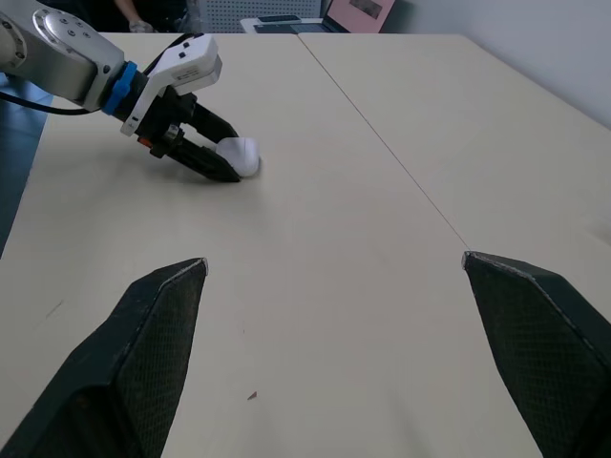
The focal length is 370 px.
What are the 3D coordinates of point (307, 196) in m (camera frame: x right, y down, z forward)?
(0.001, -0.035, 0.383)

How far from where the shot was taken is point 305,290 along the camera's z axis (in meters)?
0.300

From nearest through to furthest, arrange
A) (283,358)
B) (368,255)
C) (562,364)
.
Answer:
(562,364) < (283,358) < (368,255)

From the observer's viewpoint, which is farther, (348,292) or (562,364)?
(348,292)

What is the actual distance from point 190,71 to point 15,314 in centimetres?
22.9

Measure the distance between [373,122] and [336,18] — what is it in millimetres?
819

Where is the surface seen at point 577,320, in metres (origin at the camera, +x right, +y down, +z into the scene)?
(0.047, 0.016, 0.064)

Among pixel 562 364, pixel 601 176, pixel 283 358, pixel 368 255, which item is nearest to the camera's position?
pixel 562 364

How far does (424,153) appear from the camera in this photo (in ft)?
1.531

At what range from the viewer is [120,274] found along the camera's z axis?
0.293 m

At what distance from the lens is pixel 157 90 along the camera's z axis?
1.031 feet

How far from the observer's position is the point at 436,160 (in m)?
0.457

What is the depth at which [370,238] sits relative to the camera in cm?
35.0

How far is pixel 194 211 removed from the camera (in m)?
0.350

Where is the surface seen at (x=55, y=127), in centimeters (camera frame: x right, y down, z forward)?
(-28.7, -11.7, 41.7)

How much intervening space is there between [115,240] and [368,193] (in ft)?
0.816

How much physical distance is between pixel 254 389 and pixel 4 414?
0.487 ft

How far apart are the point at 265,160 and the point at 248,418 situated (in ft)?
0.890

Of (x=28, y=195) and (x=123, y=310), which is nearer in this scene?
(x=123, y=310)

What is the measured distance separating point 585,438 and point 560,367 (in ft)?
0.036

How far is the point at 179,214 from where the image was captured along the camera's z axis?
1.135ft

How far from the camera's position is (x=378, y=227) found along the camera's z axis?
1.188 feet

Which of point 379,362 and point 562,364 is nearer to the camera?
point 562,364
